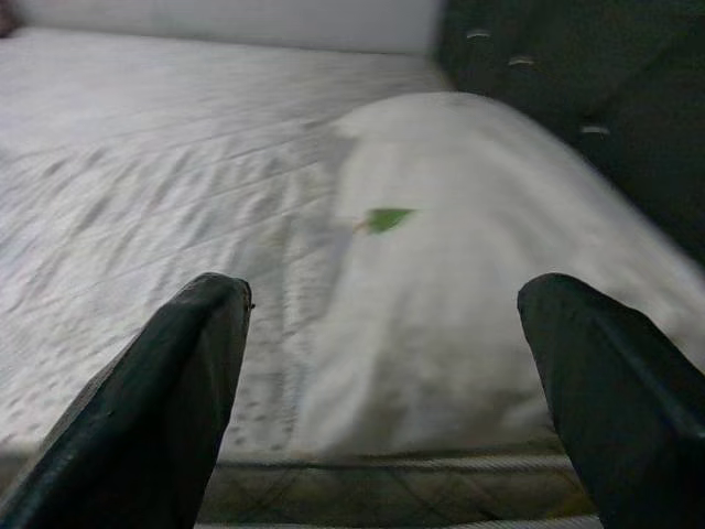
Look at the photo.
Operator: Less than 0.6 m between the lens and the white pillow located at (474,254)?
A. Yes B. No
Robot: A
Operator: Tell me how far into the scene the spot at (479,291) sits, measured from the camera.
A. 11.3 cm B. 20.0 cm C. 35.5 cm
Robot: C
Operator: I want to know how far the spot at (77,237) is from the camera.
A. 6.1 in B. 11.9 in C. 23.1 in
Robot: C
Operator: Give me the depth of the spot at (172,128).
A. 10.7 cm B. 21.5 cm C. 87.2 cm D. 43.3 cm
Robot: C
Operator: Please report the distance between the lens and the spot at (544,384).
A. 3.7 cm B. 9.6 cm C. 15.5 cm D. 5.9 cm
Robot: B
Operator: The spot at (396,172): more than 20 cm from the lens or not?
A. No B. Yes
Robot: B
